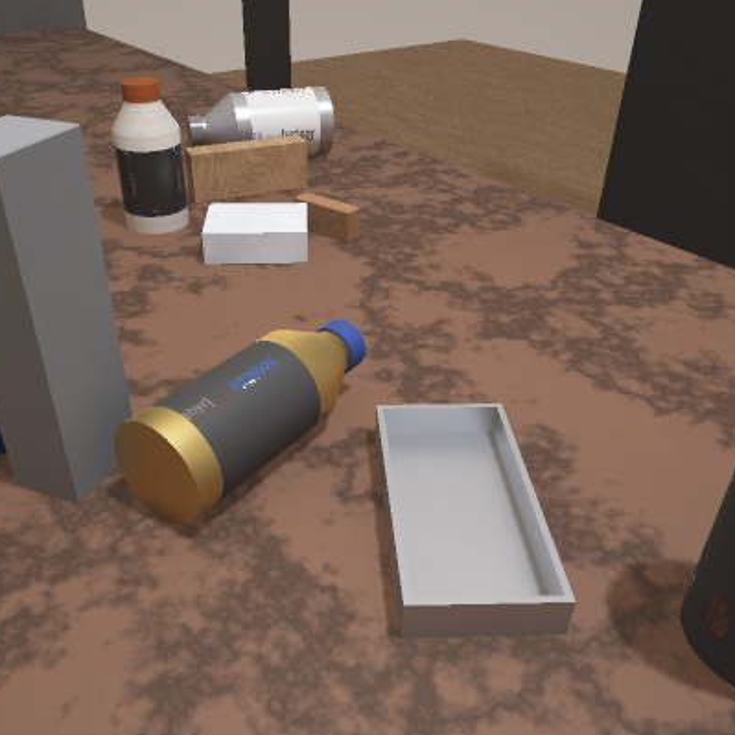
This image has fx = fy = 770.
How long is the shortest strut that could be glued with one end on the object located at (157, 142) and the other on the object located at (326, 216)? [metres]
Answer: 0.09
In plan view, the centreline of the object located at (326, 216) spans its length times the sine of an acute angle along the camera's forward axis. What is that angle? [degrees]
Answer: 37
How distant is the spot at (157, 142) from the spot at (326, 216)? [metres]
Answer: 0.15
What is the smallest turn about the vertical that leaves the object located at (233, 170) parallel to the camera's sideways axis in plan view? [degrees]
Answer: 26
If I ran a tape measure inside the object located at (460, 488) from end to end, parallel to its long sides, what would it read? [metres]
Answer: 0.13
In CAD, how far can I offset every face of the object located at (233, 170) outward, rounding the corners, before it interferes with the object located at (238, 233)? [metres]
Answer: 0.08
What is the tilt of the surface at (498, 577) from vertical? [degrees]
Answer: 90
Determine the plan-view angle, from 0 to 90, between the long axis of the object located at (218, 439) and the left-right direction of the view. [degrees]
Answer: 56
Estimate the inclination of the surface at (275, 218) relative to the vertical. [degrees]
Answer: 90
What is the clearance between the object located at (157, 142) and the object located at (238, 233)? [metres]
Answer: 0.03
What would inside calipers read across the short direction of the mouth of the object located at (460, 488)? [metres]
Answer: 0.06
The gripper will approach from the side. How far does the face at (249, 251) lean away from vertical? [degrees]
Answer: 0
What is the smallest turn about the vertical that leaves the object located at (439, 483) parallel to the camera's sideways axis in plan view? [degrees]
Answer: 86
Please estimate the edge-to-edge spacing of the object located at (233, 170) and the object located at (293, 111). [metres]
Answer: 0.05
